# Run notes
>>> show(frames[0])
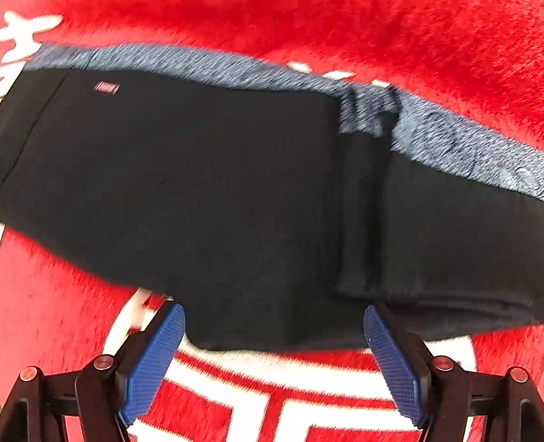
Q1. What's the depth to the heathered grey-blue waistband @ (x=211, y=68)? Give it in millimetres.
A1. 219

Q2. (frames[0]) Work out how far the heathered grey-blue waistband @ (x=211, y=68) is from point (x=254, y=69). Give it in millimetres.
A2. 37

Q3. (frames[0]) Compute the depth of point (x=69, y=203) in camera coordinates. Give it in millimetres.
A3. 167

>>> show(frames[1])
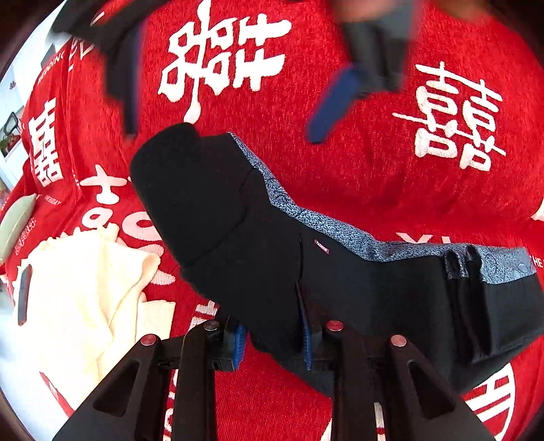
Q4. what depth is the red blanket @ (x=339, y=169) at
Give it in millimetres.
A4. 233

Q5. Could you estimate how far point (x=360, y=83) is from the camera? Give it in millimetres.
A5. 83

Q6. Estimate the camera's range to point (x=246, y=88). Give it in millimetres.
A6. 197

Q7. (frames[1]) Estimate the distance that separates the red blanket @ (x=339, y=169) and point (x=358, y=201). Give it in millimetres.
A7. 51

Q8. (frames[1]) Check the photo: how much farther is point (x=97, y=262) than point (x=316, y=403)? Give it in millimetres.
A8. 87

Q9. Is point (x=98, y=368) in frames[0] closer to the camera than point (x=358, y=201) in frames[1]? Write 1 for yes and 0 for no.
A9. 1

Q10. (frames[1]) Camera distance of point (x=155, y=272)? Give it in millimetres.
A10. 218

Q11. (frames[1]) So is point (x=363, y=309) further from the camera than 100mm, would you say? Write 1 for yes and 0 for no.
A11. 1

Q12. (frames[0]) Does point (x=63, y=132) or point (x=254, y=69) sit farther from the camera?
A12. point (x=254, y=69)

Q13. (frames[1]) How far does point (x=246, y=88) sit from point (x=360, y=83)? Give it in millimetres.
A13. 161

